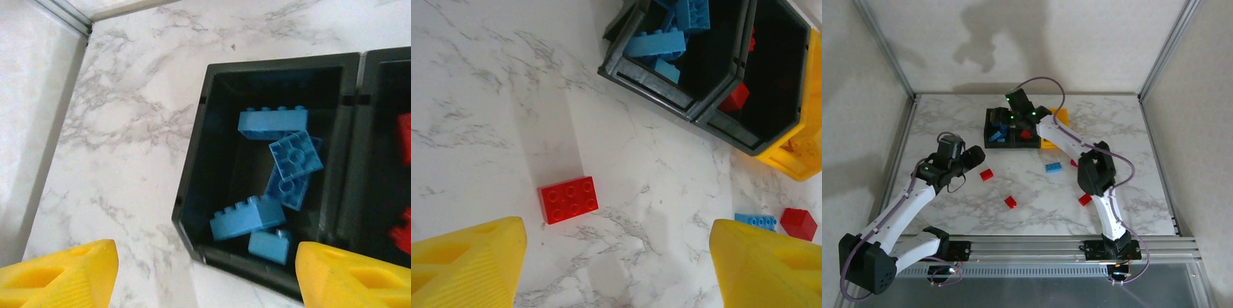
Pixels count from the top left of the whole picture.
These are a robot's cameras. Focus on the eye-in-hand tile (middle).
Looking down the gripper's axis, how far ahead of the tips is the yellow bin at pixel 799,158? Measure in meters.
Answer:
Counting only the direction the gripper points, the yellow bin at pixel 799,158 is ahead of the jaw tips by 0.250 meters.
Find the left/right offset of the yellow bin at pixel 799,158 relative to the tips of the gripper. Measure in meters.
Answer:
The lateral move that lines the hand up with the yellow bin at pixel 799,158 is 0.264 meters right.
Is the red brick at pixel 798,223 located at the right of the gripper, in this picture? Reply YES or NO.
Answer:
YES
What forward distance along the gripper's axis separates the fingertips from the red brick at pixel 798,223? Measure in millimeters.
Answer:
Counting only the direction the gripper points, the red brick at pixel 798,223 is ahead of the jaw tips by 213 millimeters.
